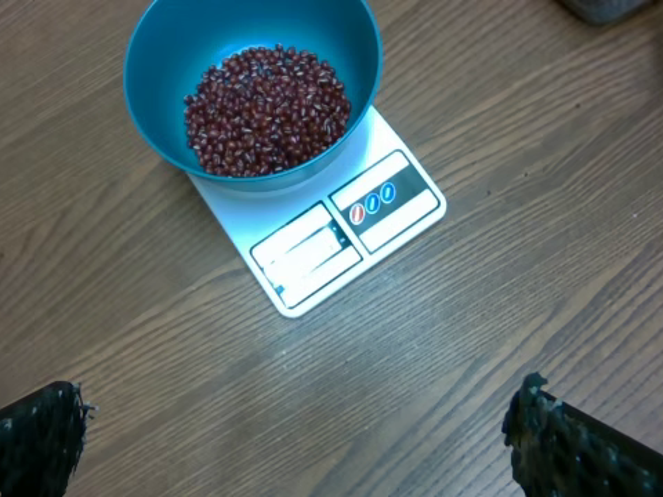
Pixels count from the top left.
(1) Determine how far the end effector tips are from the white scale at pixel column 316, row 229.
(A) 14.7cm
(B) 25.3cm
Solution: B
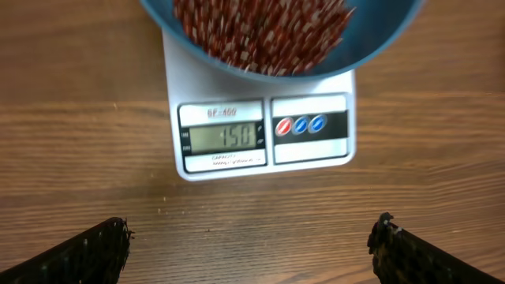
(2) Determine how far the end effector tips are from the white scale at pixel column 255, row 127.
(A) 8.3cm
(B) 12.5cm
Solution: B
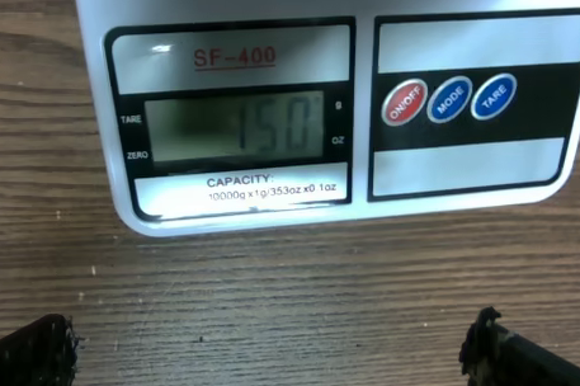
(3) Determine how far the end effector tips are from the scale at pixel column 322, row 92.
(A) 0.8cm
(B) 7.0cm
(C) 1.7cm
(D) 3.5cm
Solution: B
